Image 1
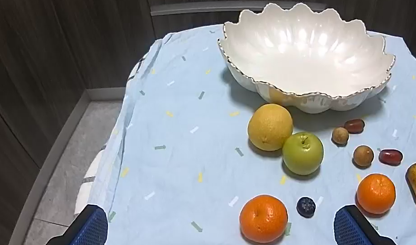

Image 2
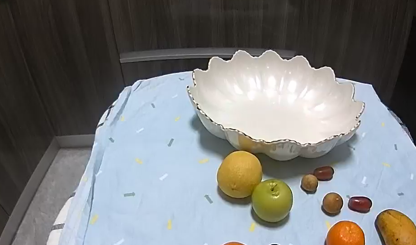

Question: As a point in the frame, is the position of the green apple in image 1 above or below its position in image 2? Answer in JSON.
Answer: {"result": "above"}

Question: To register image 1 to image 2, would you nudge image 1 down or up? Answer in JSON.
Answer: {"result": "down"}

